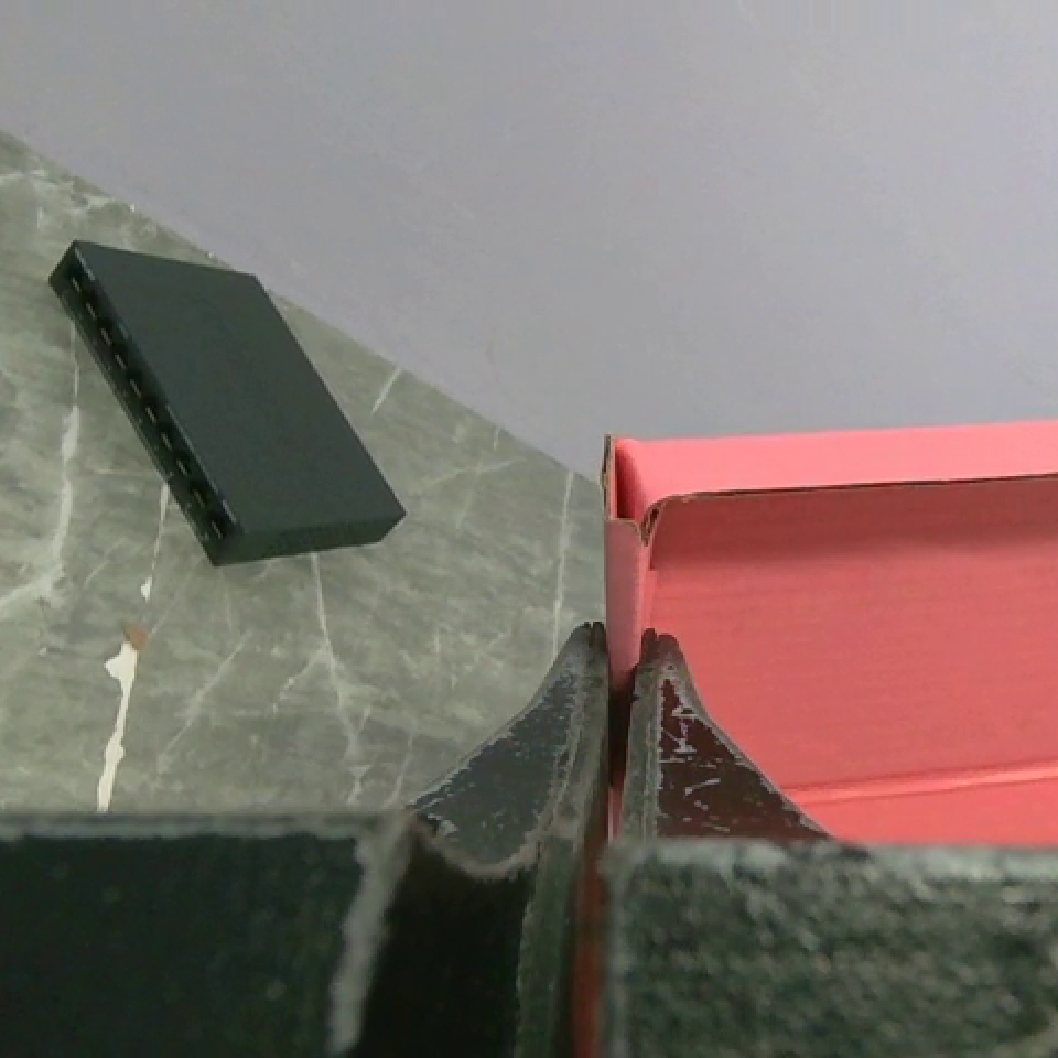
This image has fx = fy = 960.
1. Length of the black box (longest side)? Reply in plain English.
I'd put the black box at 162 mm.
